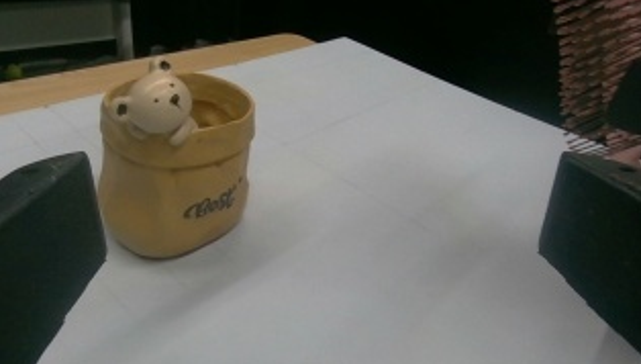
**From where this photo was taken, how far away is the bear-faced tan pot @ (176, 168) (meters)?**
0.209

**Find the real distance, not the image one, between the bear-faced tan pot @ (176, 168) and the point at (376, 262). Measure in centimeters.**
13.2

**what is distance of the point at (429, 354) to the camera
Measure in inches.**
8.8

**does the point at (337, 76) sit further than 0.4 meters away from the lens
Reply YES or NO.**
YES

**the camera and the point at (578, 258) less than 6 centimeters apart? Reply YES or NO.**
NO

